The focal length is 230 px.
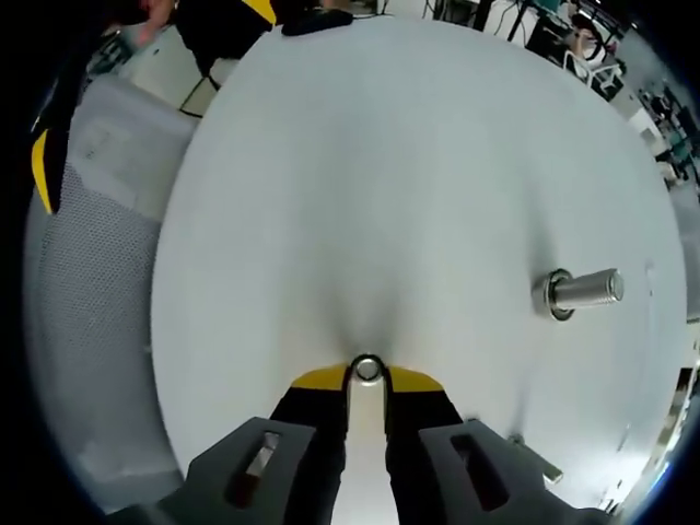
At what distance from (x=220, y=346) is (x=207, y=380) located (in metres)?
0.03

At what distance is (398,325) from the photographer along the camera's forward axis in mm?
129

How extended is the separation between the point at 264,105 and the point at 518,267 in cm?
25.2

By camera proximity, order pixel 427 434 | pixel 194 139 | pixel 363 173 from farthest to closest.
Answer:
pixel 194 139, pixel 363 173, pixel 427 434

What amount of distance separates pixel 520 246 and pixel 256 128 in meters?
0.23

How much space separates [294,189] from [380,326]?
10.4 cm

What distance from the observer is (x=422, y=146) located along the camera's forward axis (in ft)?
0.49

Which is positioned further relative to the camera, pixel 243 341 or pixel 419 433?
pixel 243 341

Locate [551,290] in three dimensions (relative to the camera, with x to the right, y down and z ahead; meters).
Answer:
(0.125, 0.014, 0.111)

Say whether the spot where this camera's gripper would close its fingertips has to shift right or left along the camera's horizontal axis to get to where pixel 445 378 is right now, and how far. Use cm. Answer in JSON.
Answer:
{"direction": "right", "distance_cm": 4.9}

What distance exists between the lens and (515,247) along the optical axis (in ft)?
0.44

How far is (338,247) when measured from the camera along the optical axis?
0.14 meters

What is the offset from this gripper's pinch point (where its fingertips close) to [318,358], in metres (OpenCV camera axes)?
(-0.027, -0.010, 0.002)

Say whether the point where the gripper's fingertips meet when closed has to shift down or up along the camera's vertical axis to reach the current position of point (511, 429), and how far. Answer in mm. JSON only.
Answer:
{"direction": "down", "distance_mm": 55}

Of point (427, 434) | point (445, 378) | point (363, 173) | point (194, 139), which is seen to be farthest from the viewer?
point (194, 139)

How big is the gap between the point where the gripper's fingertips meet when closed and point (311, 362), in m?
0.03

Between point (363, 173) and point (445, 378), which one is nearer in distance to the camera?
point (445, 378)

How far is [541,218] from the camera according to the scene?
5.37 inches

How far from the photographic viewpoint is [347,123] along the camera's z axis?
0.16m

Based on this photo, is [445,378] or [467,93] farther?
[467,93]

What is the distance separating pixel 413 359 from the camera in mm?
125

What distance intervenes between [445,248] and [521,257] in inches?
2.33

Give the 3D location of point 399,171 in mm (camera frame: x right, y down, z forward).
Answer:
(28, -66, 146)

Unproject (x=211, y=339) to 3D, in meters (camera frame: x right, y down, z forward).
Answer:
(-0.100, 0.049, 0.131)

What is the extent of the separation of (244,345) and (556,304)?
20.2 cm

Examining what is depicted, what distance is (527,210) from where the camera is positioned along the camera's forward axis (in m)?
0.14

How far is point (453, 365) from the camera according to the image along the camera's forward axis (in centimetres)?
12.3
